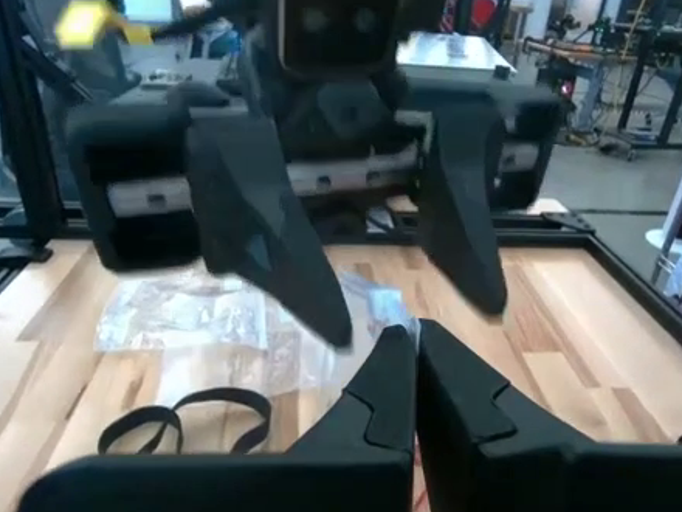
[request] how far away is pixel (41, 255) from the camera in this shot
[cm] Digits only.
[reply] 61.3
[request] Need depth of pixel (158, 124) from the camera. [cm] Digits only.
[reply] 16.6
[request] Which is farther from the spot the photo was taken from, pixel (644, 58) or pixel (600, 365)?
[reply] pixel (644, 58)
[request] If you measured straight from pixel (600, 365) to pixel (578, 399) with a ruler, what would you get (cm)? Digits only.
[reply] 6.4
